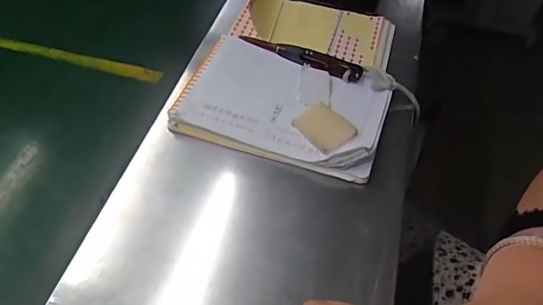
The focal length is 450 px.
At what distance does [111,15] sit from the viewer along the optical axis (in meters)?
1.12

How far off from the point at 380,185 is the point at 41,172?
34.2 centimetres

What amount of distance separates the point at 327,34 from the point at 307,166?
282mm

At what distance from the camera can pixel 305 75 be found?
19.84 inches

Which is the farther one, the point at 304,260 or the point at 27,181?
the point at 27,181

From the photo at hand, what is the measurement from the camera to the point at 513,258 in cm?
23.3

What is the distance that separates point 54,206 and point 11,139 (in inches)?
4.00

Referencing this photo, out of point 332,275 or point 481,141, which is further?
point 481,141

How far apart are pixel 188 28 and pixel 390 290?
3.084ft

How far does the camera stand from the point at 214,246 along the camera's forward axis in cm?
38.3

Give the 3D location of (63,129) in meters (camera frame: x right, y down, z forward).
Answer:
(-0.226, -0.025, 0.491)

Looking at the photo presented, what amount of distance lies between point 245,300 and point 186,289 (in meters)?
0.05

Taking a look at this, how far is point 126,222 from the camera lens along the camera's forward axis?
39.8 cm

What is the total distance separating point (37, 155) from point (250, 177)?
22.9cm

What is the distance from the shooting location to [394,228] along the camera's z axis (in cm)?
39.9

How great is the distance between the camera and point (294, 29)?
66.3 centimetres

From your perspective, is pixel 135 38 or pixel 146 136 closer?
pixel 146 136

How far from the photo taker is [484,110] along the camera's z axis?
1.58 meters

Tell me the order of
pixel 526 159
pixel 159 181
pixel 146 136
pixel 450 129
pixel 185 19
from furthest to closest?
1. pixel 526 159
2. pixel 450 129
3. pixel 185 19
4. pixel 146 136
5. pixel 159 181

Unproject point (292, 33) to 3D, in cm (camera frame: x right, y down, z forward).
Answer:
(3.2, -17.8, 67.4)

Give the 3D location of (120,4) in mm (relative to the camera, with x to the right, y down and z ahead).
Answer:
(-359, -352, 1073)

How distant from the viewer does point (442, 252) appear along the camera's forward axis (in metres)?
0.52

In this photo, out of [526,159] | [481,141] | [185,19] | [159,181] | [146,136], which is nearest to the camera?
[159,181]
